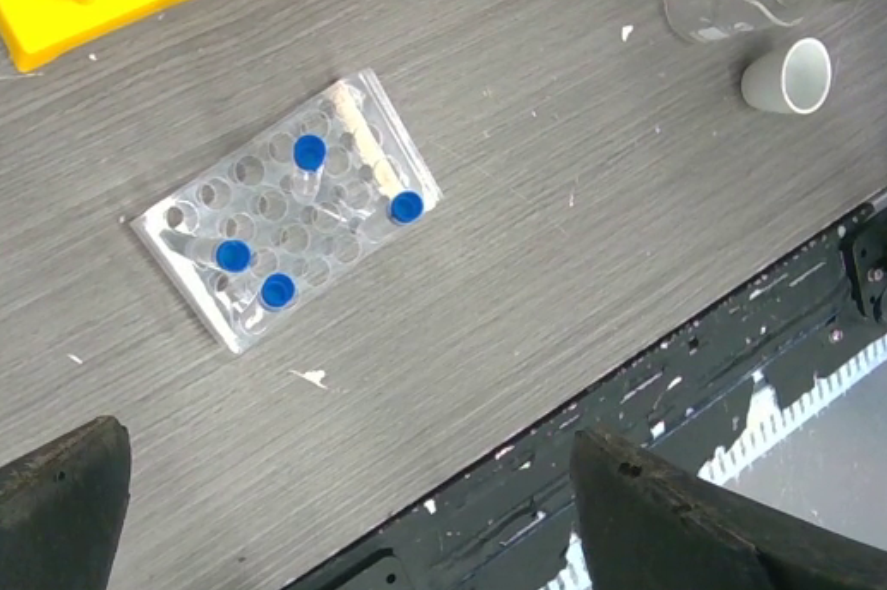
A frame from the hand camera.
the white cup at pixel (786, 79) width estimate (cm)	5
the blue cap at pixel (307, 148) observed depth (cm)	30
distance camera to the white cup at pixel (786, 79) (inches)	18
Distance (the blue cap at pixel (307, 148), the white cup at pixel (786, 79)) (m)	0.34
